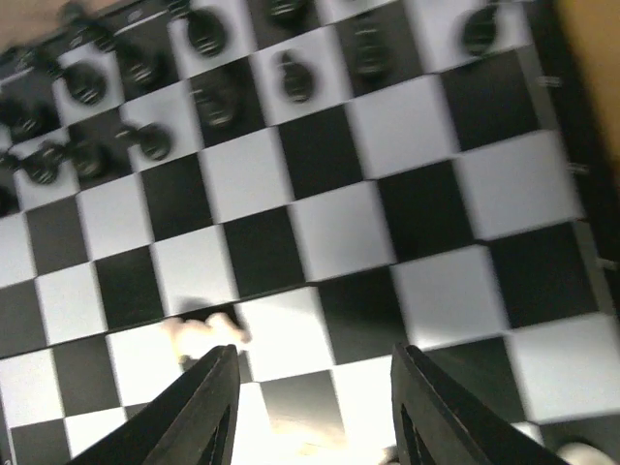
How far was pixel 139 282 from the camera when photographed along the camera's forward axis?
0.162 meters

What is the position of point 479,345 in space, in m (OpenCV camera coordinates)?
(0.060, 0.040, 0.133)

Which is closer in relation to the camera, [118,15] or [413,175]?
[413,175]

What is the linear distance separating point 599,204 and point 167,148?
16.2cm

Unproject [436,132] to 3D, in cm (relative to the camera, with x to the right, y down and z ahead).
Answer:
(4.7, -3.7, 13.7)

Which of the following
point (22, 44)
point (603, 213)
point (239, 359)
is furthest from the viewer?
point (22, 44)

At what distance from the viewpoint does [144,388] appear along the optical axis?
16.0 centimetres

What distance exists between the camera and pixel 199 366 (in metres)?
0.080

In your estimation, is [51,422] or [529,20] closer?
[529,20]

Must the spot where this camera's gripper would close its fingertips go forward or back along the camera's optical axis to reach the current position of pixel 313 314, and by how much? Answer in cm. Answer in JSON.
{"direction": "forward", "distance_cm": 5.0}

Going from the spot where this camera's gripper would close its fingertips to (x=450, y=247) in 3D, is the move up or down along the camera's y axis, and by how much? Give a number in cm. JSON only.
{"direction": "up", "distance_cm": 2.9}

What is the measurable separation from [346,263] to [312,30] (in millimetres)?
92

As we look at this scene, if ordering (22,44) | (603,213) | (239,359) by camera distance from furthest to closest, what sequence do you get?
(22,44)
(239,359)
(603,213)

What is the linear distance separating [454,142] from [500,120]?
0.017m

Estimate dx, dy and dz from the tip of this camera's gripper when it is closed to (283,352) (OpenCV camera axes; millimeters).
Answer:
(-11, 12, 52)

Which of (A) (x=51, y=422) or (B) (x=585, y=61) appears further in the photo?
(A) (x=51, y=422)

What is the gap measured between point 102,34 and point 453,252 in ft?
0.485

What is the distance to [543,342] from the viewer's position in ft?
0.422

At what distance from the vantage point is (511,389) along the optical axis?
13.0 cm

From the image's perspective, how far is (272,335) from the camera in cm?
14.8

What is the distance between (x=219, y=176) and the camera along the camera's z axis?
0.155 meters

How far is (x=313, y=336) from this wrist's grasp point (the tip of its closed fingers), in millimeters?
50

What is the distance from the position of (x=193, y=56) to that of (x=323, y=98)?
60mm

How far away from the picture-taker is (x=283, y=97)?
0.490 feet

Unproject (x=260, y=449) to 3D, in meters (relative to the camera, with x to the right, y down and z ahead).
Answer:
(-0.019, 0.086, 0.149)

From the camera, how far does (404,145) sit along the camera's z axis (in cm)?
14.0

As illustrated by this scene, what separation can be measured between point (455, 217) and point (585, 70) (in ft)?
0.215
